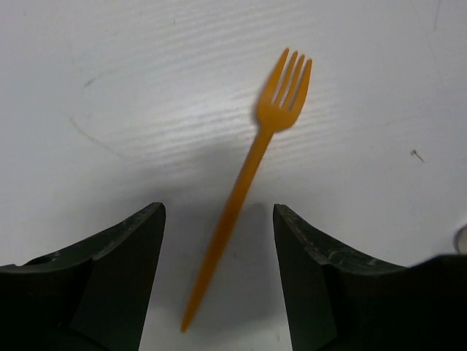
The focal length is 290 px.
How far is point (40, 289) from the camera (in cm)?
5.4
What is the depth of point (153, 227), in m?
0.13
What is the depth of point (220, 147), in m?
0.17
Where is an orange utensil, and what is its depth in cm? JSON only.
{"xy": [278, 112], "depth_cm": 16.1}
